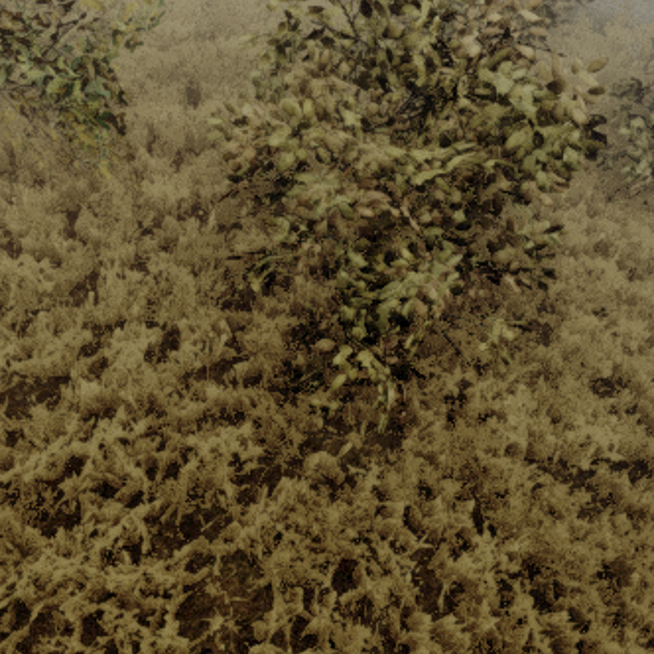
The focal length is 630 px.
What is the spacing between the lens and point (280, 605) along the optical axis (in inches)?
187

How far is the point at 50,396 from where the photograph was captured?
5.82m

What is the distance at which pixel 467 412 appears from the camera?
622 centimetres

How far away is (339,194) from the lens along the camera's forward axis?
14.5ft

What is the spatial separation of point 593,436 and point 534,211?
12.4 feet

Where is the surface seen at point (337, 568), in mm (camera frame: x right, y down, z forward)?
(97, 1982, 5394)

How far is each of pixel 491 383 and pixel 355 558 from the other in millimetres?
2295

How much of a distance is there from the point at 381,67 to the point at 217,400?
3.28m

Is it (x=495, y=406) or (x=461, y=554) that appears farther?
(x=495, y=406)

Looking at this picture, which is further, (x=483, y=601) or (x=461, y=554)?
(x=461, y=554)

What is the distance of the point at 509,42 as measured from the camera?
4.42 m

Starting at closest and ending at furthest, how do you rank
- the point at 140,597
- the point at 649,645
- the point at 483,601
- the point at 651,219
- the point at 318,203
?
the point at 318,203 < the point at 140,597 < the point at 483,601 < the point at 649,645 < the point at 651,219

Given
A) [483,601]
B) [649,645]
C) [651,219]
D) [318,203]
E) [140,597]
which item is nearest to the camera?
[318,203]

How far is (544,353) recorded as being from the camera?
6.90 meters

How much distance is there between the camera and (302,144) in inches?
179

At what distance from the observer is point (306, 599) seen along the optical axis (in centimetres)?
520

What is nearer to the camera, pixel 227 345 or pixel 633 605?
pixel 633 605

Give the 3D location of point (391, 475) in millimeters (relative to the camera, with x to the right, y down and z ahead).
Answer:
(564, 1275, 5590)

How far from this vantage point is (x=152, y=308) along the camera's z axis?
6333 mm

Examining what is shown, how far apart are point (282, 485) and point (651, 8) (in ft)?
45.3

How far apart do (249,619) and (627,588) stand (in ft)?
10.4

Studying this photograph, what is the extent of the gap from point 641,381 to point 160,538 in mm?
5304

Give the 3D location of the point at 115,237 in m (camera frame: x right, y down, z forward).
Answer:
(-2.24, -0.97, 6.71)
